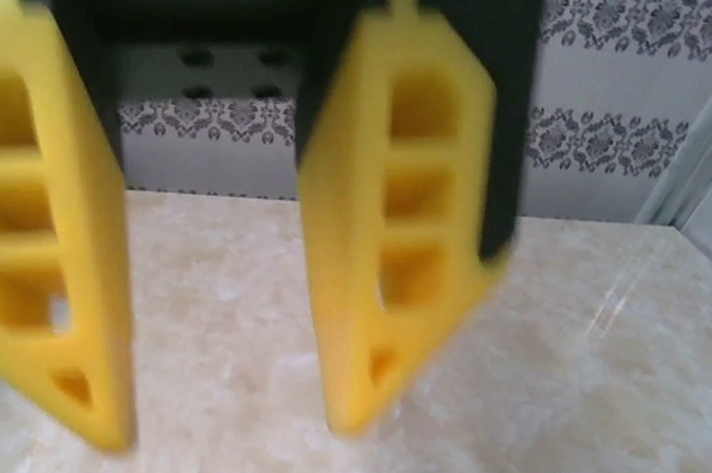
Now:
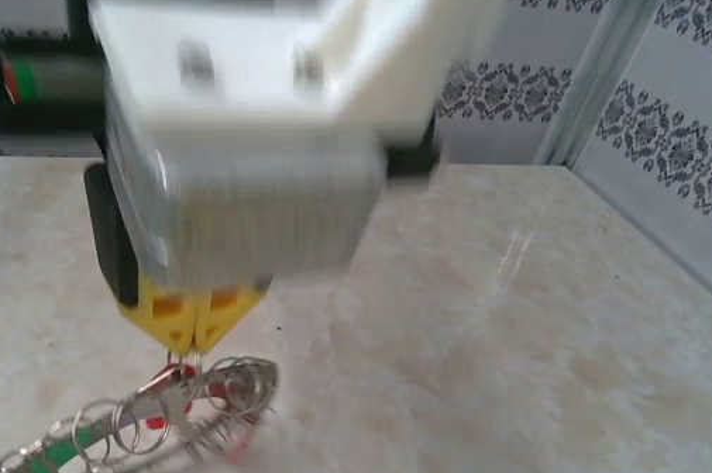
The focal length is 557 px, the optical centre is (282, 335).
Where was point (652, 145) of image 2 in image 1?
out of view
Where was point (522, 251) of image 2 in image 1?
[622, 323]
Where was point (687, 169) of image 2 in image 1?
out of view
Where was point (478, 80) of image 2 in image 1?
[581, 131]
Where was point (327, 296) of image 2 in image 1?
hidden
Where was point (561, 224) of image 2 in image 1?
[669, 294]
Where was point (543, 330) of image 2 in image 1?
[645, 419]
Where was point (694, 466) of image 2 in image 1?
out of view
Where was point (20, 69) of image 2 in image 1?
moved
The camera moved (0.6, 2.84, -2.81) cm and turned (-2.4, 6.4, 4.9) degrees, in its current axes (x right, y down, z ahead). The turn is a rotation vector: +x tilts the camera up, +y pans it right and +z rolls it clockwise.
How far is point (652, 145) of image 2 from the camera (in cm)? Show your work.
Same point in image 1: out of view, so can't triangulate
Estimated depth: about 64.6 cm
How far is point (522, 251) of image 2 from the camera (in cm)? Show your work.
Same point in image 1: (622, 323)
Lens distortion: small
Corrected for the turn = (622, 323) rotated by (2.4, -6.4, -4.9) degrees = (540, 276)
Parallax in y = 276 - 251 = 25 px
Pixels from centre = 276 - 335 = -59 px
Depth = (focal length * move down - pixels from centre * move ahead) / parallax = (557 * 2.84 - (-59) * (-2.81)) / 25 = (1581.88 - 165.79) / 25 = 1416.09 / 25 = 56.6 cm
